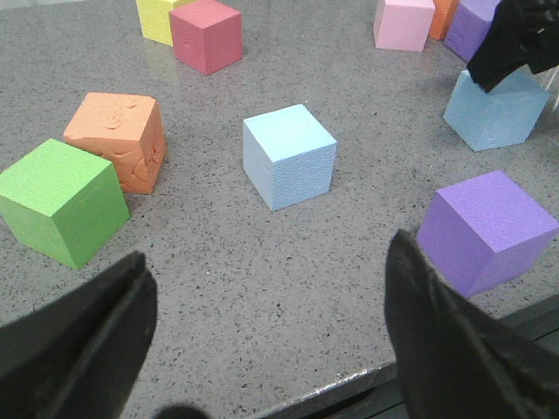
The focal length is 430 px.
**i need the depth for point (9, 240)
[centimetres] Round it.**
It's roughly 34 cm from the lens.

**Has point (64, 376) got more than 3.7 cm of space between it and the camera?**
yes

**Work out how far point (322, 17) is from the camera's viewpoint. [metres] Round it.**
It's roughly 0.64 m from the lens.

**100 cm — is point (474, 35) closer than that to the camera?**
yes

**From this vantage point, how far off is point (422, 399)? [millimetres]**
I'd say 91 mm.

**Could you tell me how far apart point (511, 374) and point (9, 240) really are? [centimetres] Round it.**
Straight line: 37 cm.

